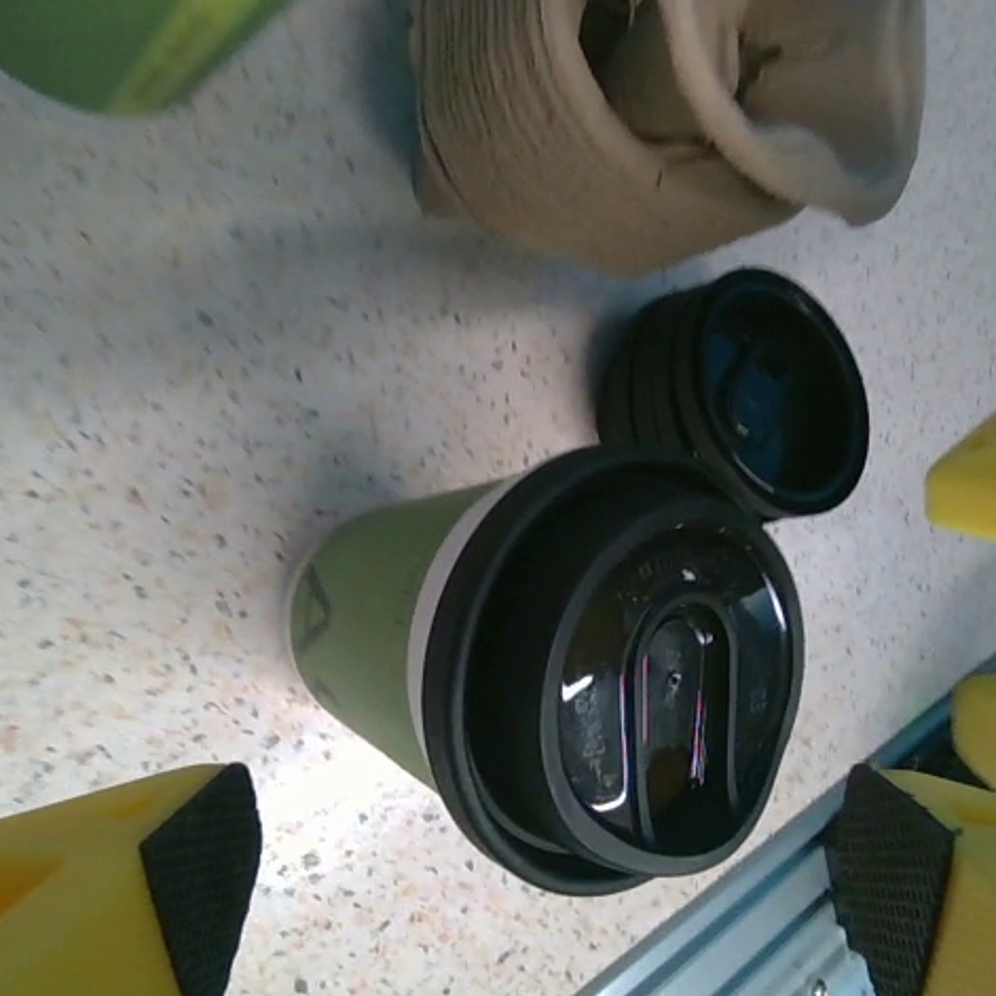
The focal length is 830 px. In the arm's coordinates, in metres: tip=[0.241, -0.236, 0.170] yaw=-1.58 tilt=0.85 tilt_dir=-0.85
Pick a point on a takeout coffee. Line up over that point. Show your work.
Takeout coffee: pixel (580, 677)
Going straight down, the gripper lands at: (165, 659)
Error right in the image ~ 0.035 m
Error up in the image ~ 0.008 m (as if seen from straight overhead; perspective puts the point's pixel below the landing spot)
Image right, in the arm's axes = (cos(yaw), sin(yaw)) = (cos(-1.58), sin(-1.58)) = (-0.009, -1.000)
Image up, in the arm's axes = (-sin(yaw), cos(yaw)) = (1.000, -0.009)
Move = error right * image right + error up * image up = 0.035 * (-0.009, -1.000) + 0.008 * (1.000, -0.009) = (0.008, -0.035) m
Goal = tip + move = (0.241, -0.236) + (0.008, -0.035) = (0.249, -0.271) m
Distance to move = sqrt(0.008**2 + (-0.035)**2) = 0.036 m
Already lined up (within 0.02 m)? 0.036 >= 0.02, so no
